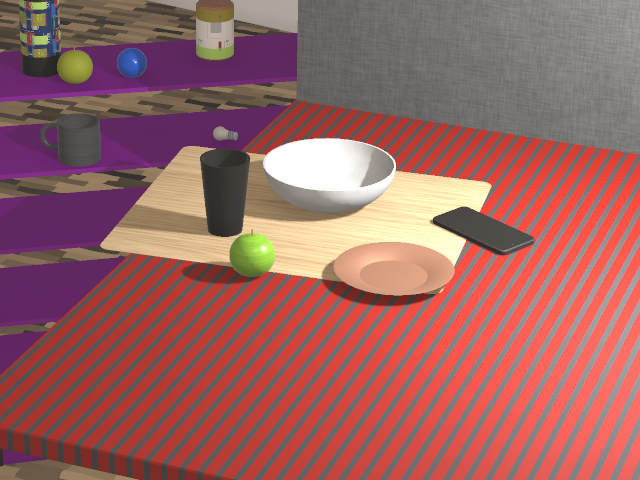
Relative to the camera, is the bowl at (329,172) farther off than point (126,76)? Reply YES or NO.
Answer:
NO.
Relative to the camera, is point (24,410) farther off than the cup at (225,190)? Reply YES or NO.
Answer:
NO.
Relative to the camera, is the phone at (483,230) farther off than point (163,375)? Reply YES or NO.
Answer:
YES.
